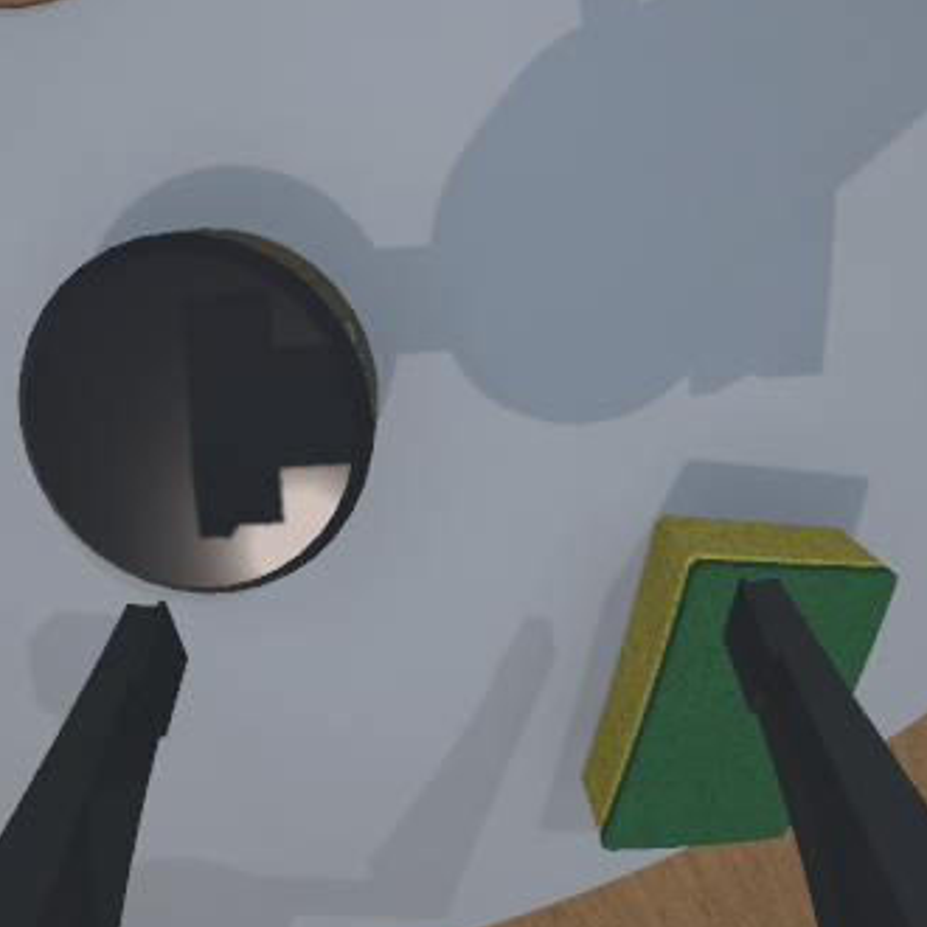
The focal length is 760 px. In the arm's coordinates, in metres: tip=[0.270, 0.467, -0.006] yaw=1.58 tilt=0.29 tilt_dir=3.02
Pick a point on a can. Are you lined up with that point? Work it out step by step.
Can: pixel (200, 408)
Spot straight below the gripper: (438, 494)
Gap right in the picture ≈ -0.051 m
Gap up in the picture ≈ 0.036 m
Picture right, in the arm's axes = (cos(yaw), sin(yaw)) = (cos(1.58), sin(1.58)) = (-0.009, 1.000)
Picture up, in the arm's axes = (-sin(yaw), cos(yaw)) = (-1.000, -0.009)
Move = gap right × picture right + gap up × picture up = -0.051 × (-0.009, 1.000) + 0.036 × (-1.000, -0.009) = (-0.036, -0.051) m
Target = tip + move = (0.270, 0.467) + (-0.036, -0.051) = (0.234, 0.416) m
Distance to move = √((-0.036)² + (-0.051)²) = 0.062 m
Lined up (within 0.02 m)? 0.062 ≥ 0.02, so no
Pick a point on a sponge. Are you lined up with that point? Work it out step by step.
Sponge: pixel (684, 686)
Spot straight below the gripper: (438, 494)
Gap right in the picture ≈ 0.061 m
Gap up in the picture ≈ -0.046 m
Picture right, in the arm's axes = (cos(yaw), sin(yaw)) = (cos(1.58), sin(1.58)) = (-0.009, 1.000)
Picture up, in the arm's axes = (-sin(yaw), cos(yaw)) = (-1.000, -0.009)
Move = gap right × picture right + gap up × picture up = 0.061 × (-0.009, 1.000) + (-0.046) × (-1.000, -0.009) = (0.045, 0.061) m
Target = tip + move = (0.270, 0.467) + (0.045, 0.061) = (0.315, 0.528) m
Distance to move = √(0.045² + 0.061²) = 0.076 m
Lined up (within 0.02 m)? 0.076 ≥ 0.02, so no
